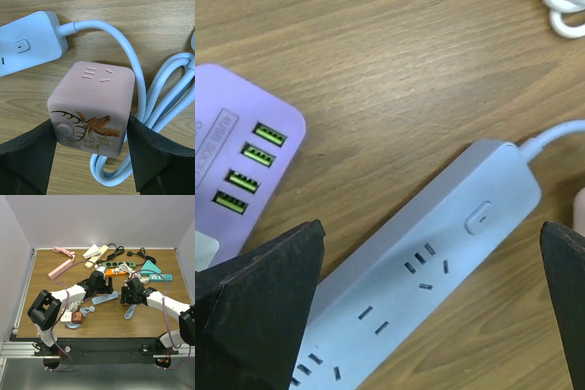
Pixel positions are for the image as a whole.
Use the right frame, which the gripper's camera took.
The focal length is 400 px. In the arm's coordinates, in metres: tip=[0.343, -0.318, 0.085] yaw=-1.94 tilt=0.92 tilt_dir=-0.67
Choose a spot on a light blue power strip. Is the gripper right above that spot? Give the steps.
Light blue power strip: pixel (424, 283)
Going straight down, the gripper lands at: (394, 215)
Gap right in the picture ≈ 0.010 m
Gap up in the picture ≈ -0.032 m
Picture right, in the arm's axes = (cos(yaw), sin(yaw)) = (cos(-1.94), sin(-1.94)) = (-0.361, -0.933)
Picture up, in the arm's axes = (-sin(yaw), cos(yaw)) = (0.933, -0.361)
Move = gap right * picture right + gap up * picture up = 0.010 * (-0.361, -0.933) + (-0.032) * (0.933, -0.361) = (-0.033, 0.002) m
Target = tip + move = (0.343, -0.318) + (-0.033, 0.002) = (0.310, -0.316) m
Distance to move = sqrt((-0.033)^2 + 0.002^2) = 0.033 m
Lined up (within 0.02 m)? 0.033 >= 0.02, so no
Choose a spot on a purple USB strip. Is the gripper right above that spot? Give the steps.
Purple USB strip: pixel (209, 145)
Going straight down, the gripper lands at: (394, 215)
Gap right in the picture ≈ -0.078 m
Gap up in the picture ≈ 0.033 m
Picture right, in the arm's axes = (cos(yaw), sin(yaw)) = (cos(-1.94), sin(-1.94)) = (-0.361, -0.933)
Picture up, in the arm's axes = (-sin(yaw), cos(yaw)) = (0.933, -0.361)
Move = gap right * picture right + gap up * picture up = -0.078 * (-0.361, -0.933) + 0.033 * (0.933, -0.361) = (0.059, 0.061) m
Target = tip + move = (0.343, -0.318) + (0.059, 0.061) = (0.402, -0.257) m
Distance to move = sqrt(0.059^2 + 0.061^2) = 0.085 m
Lined up (within 0.02 m)? 0.085 >= 0.02, so no
